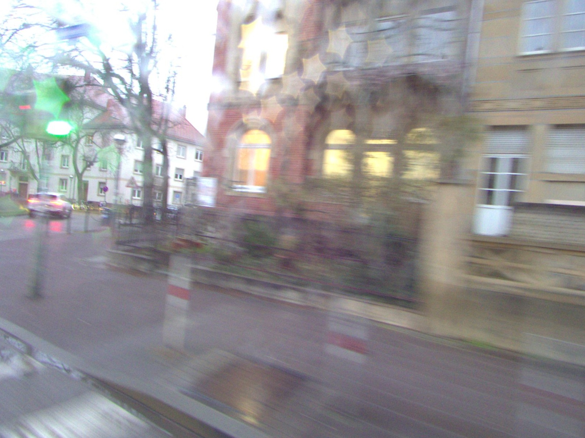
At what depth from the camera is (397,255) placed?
5.71 metres

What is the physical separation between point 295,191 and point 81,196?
129 ft

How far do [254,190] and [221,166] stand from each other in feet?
5.29

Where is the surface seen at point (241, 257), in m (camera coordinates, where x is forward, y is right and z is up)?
(8.29, -1.18, -0.87)

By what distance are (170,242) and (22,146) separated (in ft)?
171

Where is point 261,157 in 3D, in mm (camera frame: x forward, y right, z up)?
(13523, -1178, 2197)

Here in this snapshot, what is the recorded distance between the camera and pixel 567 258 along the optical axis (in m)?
4.45

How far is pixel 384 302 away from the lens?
5.31m

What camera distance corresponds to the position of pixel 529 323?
4521mm

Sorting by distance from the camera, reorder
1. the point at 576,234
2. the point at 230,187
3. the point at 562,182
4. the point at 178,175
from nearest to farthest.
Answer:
the point at 576,234
the point at 562,182
the point at 230,187
the point at 178,175

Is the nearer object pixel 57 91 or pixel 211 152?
pixel 57 91

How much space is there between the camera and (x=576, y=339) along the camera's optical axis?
433cm

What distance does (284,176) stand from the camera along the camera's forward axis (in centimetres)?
1019

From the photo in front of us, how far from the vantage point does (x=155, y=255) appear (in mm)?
7287

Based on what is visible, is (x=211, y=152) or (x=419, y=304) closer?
(x=419, y=304)

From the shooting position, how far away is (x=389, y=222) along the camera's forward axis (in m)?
5.59

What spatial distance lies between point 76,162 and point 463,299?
4489 centimetres

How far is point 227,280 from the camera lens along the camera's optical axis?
6341 millimetres

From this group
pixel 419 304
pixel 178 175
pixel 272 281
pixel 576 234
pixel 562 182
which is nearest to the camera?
pixel 419 304

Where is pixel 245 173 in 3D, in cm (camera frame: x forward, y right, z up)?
(1362, -177, 167)

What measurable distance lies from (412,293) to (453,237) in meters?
0.96

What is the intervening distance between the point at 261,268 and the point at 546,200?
7666 mm

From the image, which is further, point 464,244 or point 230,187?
point 230,187
